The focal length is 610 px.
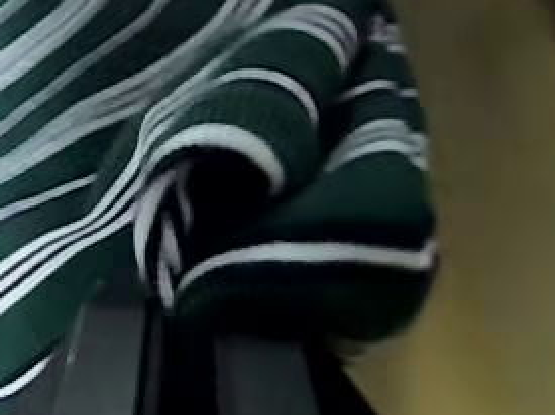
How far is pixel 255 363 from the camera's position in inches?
2.58

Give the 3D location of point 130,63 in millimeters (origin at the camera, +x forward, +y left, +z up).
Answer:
(141, 35, 34)

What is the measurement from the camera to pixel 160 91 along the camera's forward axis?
5.36 inches

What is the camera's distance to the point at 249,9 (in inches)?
5.13

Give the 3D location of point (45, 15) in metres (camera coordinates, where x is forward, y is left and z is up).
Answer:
(0.156, 0.062, 0.052)

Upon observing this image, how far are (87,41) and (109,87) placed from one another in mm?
16

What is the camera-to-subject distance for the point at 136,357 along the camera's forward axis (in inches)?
2.53

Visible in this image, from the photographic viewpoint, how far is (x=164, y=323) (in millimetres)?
69

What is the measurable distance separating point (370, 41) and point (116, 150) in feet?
0.195

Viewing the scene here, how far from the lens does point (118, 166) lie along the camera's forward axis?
0.132 metres

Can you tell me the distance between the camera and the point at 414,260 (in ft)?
0.248

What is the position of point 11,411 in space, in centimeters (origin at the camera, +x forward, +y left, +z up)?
(6.0, 2.7, -2.1)

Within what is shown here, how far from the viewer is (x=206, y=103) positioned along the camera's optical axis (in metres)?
0.082

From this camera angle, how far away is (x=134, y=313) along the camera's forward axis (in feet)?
0.227
